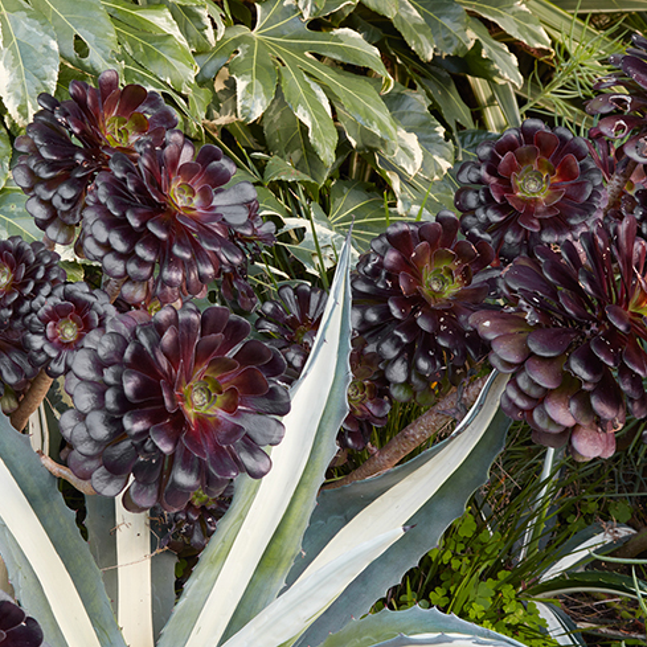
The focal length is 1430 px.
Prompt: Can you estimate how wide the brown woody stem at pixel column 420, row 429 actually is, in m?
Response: 0.02 m.

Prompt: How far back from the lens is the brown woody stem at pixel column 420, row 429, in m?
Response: 1.23 m.

